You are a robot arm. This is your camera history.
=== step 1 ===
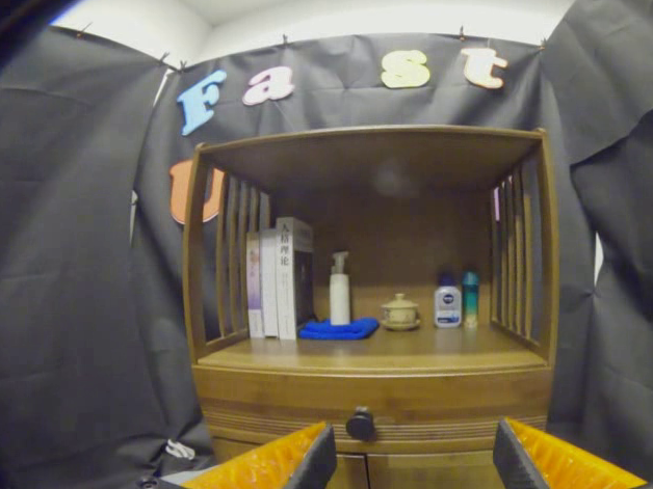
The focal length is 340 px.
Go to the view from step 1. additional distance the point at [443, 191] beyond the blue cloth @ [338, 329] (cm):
12.3
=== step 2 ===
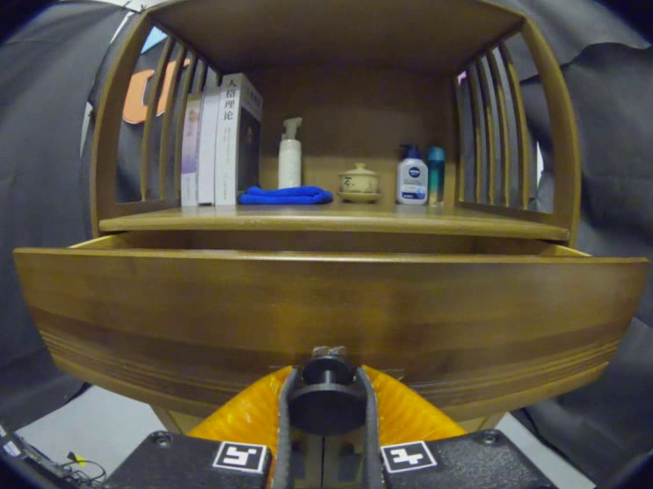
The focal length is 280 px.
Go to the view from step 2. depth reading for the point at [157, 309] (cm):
15.4
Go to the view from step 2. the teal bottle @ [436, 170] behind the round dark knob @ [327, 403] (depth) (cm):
45.6
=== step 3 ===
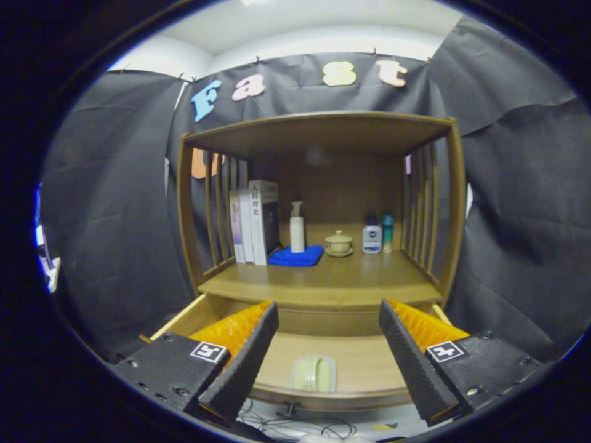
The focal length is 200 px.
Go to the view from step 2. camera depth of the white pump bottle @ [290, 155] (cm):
54.0
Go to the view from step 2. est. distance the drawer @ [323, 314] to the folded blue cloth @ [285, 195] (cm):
36.6
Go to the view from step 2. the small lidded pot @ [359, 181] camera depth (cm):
52.6
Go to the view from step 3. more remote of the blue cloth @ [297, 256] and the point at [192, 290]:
point at [192, 290]
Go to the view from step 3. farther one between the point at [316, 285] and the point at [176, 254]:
point at [176, 254]
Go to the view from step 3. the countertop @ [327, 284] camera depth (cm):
40.6
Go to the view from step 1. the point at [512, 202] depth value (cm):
58.2
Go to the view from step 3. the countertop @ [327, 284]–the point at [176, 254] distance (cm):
126.6
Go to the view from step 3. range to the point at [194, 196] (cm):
117.9
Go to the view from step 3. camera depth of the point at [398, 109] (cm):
89.8
